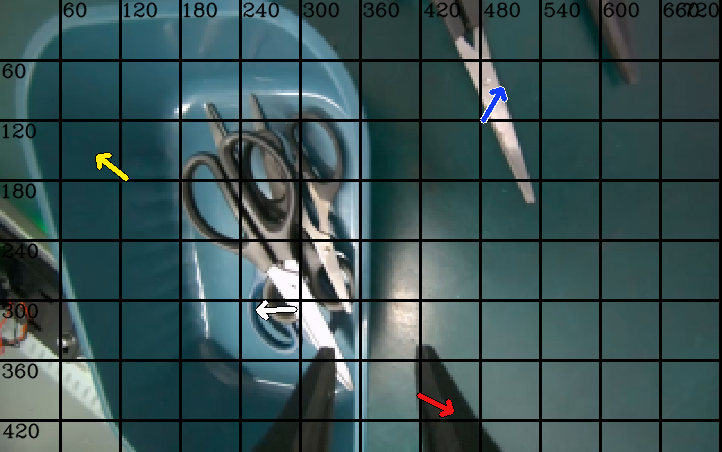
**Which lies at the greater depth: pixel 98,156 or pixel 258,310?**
pixel 258,310

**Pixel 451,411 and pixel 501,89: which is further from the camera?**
pixel 501,89

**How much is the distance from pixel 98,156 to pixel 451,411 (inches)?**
7.8

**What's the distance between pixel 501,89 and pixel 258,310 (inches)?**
8.3

